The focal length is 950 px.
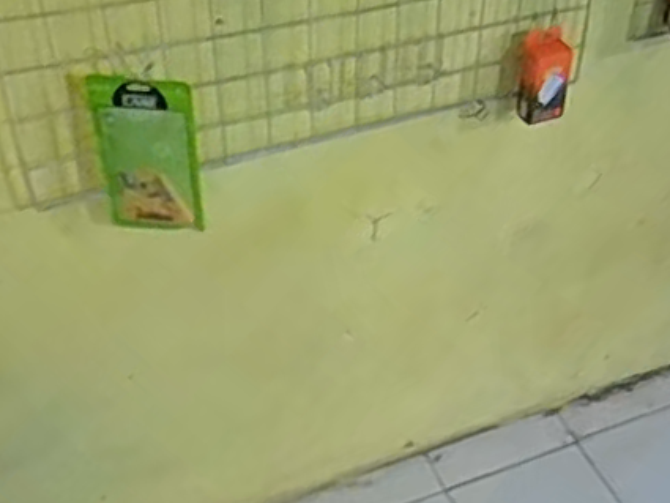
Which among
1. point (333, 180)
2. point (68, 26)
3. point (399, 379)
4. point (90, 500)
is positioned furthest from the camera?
point (399, 379)

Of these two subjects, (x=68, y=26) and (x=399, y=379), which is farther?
(x=399, y=379)

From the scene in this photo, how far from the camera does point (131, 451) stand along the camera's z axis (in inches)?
58.87

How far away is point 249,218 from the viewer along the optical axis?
1.330 m

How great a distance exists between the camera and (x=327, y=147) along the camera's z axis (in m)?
1.252

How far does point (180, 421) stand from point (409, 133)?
604 millimetres

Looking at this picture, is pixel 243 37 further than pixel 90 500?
No

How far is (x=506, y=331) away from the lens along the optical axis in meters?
1.768

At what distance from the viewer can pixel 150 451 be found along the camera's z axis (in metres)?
1.520

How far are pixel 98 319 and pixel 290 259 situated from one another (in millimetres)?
292

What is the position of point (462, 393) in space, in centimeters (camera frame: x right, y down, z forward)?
(24.6, 27.3, 181.8)

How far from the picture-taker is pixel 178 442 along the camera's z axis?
60.76 inches

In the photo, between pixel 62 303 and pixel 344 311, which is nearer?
pixel 62 303

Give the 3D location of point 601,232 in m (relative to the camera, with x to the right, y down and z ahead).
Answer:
(0.473, -0.034, 1.660)

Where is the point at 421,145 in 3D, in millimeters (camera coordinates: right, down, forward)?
(121, -147, 1311)

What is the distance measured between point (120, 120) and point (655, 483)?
1357mm

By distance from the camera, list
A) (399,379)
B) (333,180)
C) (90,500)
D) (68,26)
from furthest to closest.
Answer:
(399,379) → (90,500) → (333,180) → (68,26)

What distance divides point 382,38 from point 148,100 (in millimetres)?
309

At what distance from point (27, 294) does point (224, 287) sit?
0.301m

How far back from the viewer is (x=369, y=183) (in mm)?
1352

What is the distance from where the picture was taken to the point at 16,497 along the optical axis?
1.417 metres

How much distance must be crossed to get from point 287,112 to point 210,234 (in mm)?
250

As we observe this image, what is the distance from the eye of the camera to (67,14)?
996 mm
